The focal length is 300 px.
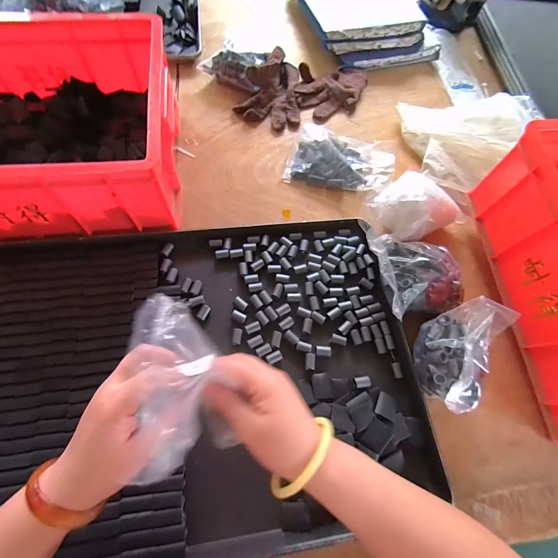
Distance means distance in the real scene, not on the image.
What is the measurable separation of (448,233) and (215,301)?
1.328 ft

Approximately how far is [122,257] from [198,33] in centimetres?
56.2

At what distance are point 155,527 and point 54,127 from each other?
0.591m

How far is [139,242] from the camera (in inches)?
17.43

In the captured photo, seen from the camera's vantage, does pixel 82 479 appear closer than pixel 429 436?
Yes

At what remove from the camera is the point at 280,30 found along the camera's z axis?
2.467 feet

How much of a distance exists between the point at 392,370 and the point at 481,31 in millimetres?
915

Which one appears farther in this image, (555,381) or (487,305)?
(555,381)

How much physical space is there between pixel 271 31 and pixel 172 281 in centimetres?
70.0

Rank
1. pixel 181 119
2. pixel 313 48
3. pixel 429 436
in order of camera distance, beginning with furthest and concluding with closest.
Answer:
pixel 313 48 → pixel 181 119 → pixel 429 436

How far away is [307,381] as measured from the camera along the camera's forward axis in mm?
390

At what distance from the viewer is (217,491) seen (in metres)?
0.451

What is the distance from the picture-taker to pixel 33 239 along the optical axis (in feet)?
1.422

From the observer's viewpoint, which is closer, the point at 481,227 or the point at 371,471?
the point at 371,471

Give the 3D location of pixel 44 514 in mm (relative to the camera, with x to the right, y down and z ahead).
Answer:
(-173, 174, 223)

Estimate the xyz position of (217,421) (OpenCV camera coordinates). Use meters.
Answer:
(-0.052, 0.119, 0.253)

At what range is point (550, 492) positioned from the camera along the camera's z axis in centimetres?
38.0

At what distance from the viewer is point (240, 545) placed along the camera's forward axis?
32.2 centimetres

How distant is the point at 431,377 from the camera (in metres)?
0.344

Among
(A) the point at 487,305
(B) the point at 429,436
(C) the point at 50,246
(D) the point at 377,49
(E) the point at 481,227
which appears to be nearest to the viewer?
(A) the point at 487,305

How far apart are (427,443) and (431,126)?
558 millimetres

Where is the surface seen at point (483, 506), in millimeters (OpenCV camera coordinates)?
(253, 281, 372)

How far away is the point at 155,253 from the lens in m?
0.442
